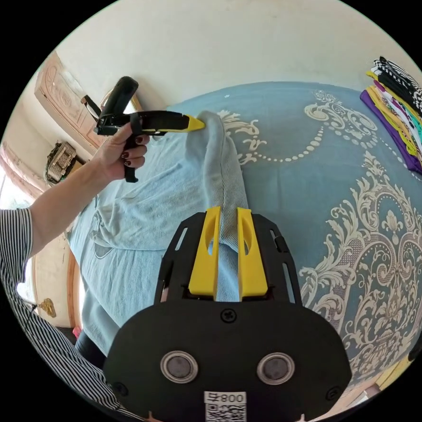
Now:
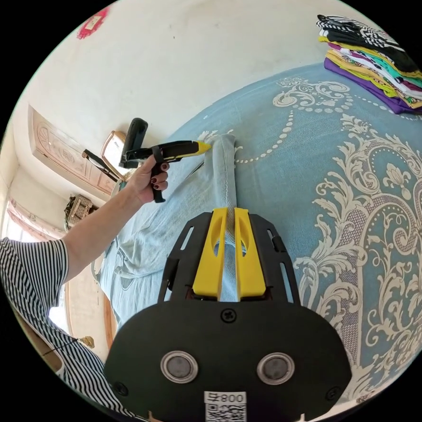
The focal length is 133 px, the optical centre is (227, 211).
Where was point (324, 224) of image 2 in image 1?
[330, 243]
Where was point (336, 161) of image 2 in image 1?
[352, 192]
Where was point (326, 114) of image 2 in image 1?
[352, 144]
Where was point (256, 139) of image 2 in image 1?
[283, 141]
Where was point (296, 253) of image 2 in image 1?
[304, 262]
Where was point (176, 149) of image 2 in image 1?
moved
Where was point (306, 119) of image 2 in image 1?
[334, 141]
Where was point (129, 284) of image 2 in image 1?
[106, 253]
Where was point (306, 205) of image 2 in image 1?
[320, 222]
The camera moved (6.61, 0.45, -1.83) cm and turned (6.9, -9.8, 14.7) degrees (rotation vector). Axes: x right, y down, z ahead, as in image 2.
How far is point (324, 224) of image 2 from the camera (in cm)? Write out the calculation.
In image 1: (330, 243)
Lens distortion: too large to triangulate
Estimated depth ≈ 14.9 cm
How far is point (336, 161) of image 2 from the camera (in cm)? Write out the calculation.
In image 1: (352, 192)
Lens distortion: too large to triangulate
Estimated depth ≈ 16.4 cm
